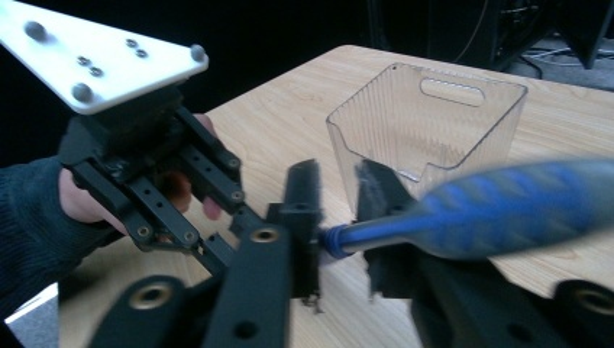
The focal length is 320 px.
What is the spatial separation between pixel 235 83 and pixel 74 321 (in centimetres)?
91.5

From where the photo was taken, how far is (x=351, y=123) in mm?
265

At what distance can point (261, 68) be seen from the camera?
1131 mm

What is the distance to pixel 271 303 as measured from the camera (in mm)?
52

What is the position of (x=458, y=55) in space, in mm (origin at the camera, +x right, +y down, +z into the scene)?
(718, -557, 1480)

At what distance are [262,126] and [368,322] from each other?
1.090 feet

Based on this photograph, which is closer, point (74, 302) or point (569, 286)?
point (569, 286)

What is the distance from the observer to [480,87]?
235 millimetres

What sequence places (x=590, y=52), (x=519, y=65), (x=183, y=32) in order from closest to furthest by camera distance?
(x=183, y=32) < (x=590, y=52) < (x=519, y=65)

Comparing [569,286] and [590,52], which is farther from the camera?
[590,52]

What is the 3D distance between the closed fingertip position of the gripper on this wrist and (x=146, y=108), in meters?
0.12

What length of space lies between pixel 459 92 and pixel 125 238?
14.59 inches

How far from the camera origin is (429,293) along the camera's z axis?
66 millimetres

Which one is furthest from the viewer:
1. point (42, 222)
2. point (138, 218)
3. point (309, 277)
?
point (42, 222)

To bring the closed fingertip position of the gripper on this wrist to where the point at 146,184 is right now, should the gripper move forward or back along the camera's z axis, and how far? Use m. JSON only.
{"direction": "forward", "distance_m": 0.061}

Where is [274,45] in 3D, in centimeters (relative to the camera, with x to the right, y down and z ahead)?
(-11.5, -46.0, 113.0)

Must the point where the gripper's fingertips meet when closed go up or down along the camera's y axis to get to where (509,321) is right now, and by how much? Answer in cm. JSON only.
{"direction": "down", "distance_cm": 1.7}

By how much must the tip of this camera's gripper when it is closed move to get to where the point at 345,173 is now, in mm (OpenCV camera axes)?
(24, -7, 158)

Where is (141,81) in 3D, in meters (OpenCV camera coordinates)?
(-0.076, -0.042, 0.143)

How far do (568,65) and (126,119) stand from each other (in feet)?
6.61

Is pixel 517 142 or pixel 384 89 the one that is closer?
pixel 384 89

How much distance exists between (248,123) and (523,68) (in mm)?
1697

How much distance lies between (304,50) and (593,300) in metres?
1.28

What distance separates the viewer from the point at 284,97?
1.778 feet

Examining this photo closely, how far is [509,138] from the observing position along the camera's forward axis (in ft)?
0.71

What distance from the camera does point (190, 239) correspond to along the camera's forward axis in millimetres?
163

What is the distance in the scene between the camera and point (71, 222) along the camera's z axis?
248 millimetres
